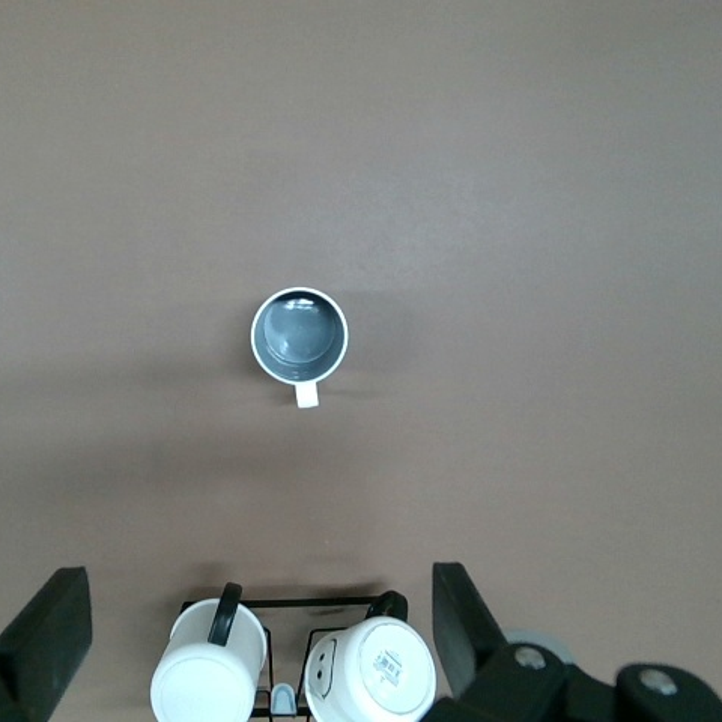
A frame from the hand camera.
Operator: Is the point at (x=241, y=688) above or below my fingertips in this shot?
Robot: Below.
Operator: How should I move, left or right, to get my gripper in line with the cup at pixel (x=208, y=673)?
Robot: Left.
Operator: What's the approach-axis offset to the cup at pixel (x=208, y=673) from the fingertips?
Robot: 11.1 in.
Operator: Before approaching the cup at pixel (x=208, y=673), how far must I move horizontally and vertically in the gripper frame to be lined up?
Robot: 2.4 in to the left, 8.9 in down.
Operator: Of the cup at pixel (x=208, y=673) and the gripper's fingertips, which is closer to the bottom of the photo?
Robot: The cup at pixel (x=208, y=673).
